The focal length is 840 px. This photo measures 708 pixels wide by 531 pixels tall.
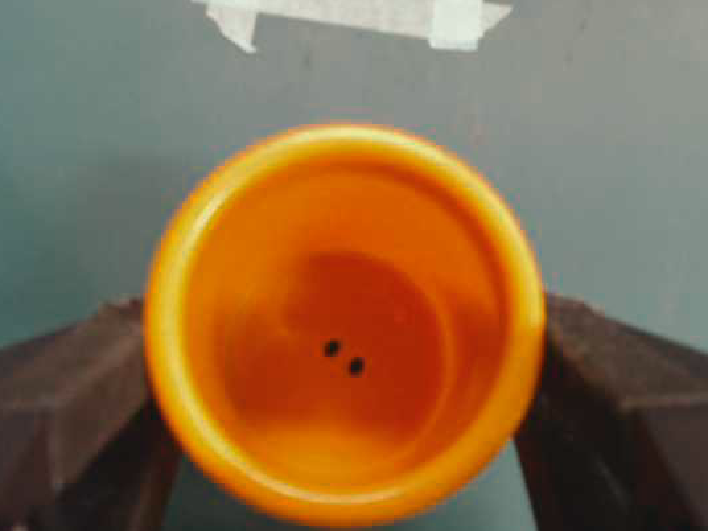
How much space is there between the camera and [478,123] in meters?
0.204

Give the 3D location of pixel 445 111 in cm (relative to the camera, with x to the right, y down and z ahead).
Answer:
(2.2, -3.7, 20.4)

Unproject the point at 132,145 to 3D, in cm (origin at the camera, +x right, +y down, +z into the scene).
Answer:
(-5.2, -2.8, 19.5)

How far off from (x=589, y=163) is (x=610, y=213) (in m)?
0.013

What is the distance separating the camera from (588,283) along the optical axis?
7.68 inches

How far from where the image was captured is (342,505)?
11.3 cm

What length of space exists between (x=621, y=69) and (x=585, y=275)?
0.055 metres

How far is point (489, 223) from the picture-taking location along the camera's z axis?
0.419ft

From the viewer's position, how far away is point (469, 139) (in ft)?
0.665

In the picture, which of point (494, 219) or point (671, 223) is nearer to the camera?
point (494, 219)

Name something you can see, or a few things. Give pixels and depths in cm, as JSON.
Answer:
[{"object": "cup", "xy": [345, 326], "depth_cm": 16.2}]

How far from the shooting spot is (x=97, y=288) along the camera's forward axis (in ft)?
0.611

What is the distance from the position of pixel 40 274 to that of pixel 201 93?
0.056 metres

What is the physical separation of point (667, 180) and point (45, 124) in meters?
0.148

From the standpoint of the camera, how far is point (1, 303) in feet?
0.603

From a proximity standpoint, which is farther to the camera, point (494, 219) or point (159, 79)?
point (159, 79)

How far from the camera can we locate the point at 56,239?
0.188m
